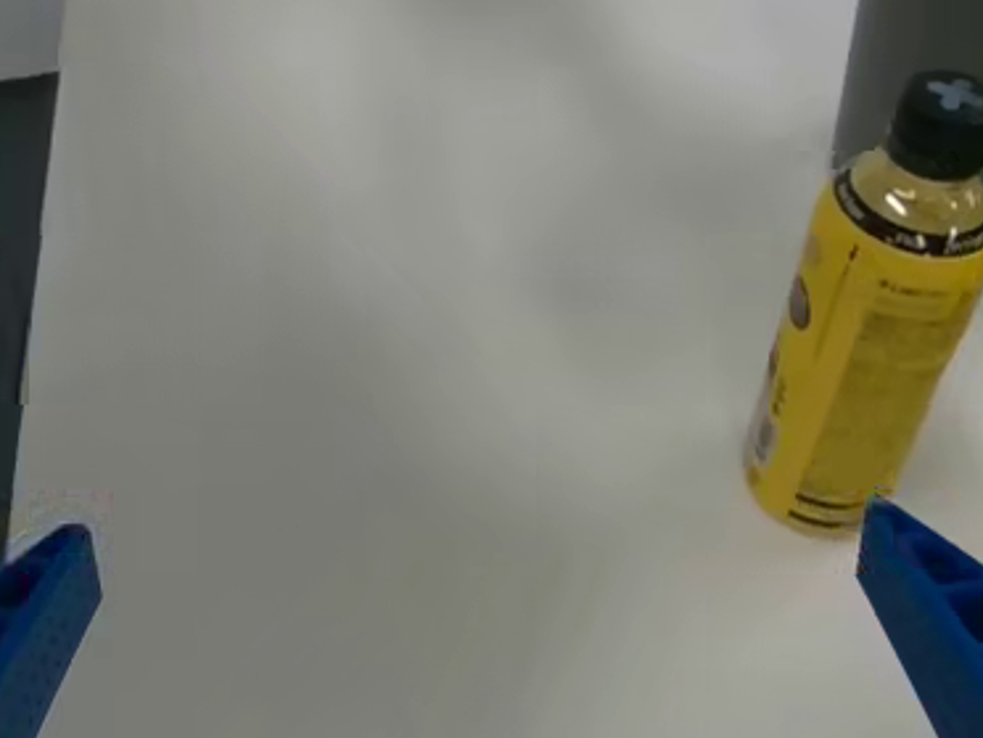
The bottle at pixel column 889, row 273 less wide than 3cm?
no
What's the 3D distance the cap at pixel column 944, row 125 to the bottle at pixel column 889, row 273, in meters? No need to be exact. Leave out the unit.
0.05
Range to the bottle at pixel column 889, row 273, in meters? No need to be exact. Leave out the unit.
0.34
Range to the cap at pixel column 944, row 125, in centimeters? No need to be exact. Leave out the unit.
32
